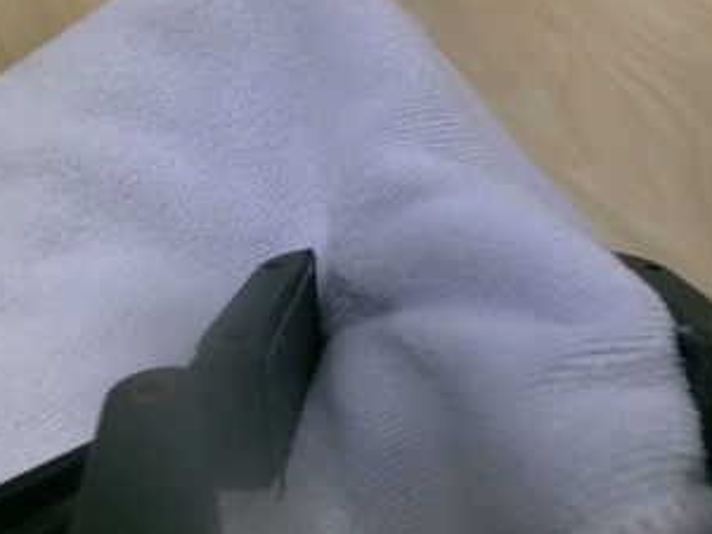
How far from the spot at (616, 329) is the towel at (150, 190)? Measure in millimeters. Answer 'missing' if you can't see it. Answer: 117 mm
how far away is the spot at (308, 90) from the camera in this shot
Measure in millimeters. Answer: 140 mm
distance from camera to the spot at (568, 254)? Measure in millimeters. Answer: 78 mm
